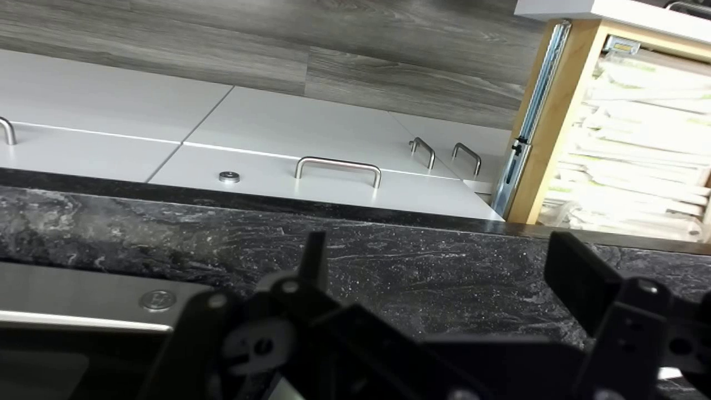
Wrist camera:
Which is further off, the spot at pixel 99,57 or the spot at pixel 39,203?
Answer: The spot at pixel 99,57
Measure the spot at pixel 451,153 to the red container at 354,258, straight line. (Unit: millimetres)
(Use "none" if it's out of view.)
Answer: none
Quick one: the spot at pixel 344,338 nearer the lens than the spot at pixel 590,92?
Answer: Yes
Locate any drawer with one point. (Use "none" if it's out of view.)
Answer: 561,111
